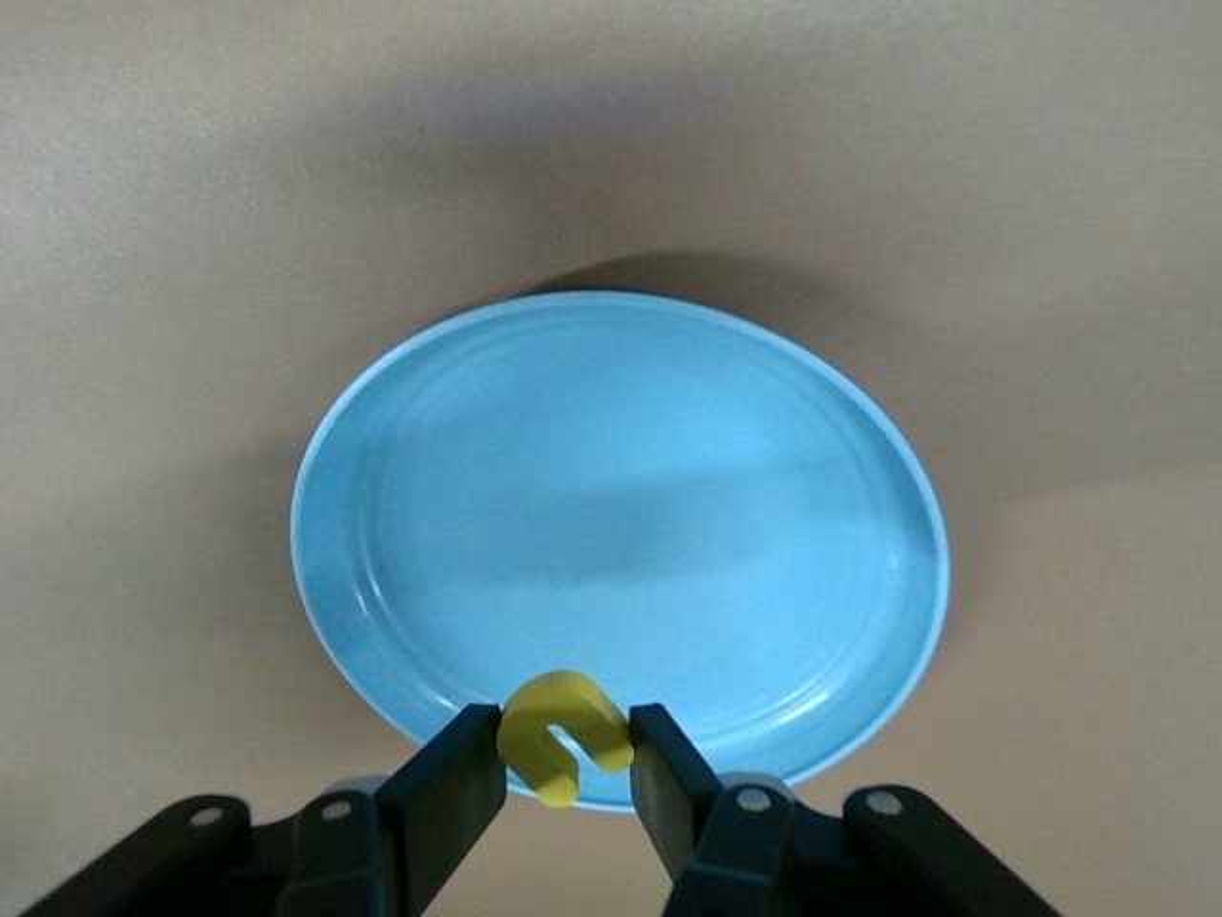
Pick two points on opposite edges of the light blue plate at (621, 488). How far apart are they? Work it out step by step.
Real size ≈ 18.7 cm
Opposite edges: (296, 492), (947, 562)
Size in the image = sqrt((947 - 296)^2 + (562 - 492)^2) = 655 px
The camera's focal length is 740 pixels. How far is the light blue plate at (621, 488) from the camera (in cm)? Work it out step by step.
Distance from the camera = focal length * real size / size in the image = 740 * 18.7 / 655 = 21.1 cm
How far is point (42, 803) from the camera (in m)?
0.355
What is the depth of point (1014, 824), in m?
0.294
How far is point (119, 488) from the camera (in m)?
0.254
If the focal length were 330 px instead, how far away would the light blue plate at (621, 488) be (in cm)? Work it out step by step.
Distance from the camera = focal length * real size / size in the image = 330 * 18.7 / 655 = 9.4 cm
